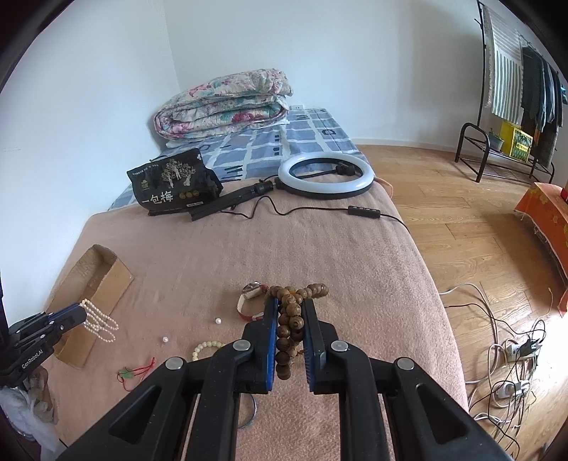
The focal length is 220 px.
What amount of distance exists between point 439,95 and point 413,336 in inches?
74.61

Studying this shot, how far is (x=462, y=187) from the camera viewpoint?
1.03 meters

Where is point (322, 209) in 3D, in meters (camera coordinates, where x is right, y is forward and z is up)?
(0.079, 0.458, 0.079)

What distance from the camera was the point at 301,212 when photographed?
457mm

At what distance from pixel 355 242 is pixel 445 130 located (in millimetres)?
1845

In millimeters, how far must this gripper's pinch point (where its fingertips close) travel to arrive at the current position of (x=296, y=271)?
222

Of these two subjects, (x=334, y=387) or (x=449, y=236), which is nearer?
(x=334, y=387)

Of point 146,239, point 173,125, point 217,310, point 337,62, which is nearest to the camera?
point 217,310

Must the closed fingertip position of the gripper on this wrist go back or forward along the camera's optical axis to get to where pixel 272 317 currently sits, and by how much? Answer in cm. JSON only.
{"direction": "back", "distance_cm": 3.1}

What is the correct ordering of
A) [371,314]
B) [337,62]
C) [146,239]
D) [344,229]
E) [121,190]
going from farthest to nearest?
[337,62] > [121,190] > [146,239] > [344,229] > [371,314]

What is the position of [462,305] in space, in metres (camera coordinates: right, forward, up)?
(0.619, 0.558, -0.205)

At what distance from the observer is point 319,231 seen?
41.2cm

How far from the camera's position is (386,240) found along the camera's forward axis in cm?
37.5

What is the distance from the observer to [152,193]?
478 mm

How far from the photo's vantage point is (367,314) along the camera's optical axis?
28.5 cm

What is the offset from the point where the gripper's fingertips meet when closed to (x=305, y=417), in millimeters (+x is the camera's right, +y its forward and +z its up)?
(22, 68, -164)

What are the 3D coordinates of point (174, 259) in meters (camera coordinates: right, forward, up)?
(-0.226, 0.403, -0.026)

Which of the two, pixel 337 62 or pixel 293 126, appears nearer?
pixel 293 126

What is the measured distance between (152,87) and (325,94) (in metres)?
1.15

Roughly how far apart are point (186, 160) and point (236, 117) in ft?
2.33

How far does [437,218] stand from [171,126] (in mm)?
1445

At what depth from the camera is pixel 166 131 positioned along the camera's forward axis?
93.7cm

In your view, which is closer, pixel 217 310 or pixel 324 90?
pixel 217 310

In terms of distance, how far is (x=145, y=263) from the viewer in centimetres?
40.5

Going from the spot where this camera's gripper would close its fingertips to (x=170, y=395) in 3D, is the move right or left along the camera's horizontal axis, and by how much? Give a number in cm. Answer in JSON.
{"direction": "left", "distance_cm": 3.6}

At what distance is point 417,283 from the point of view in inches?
12.09

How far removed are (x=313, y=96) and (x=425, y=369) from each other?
1.61 meters
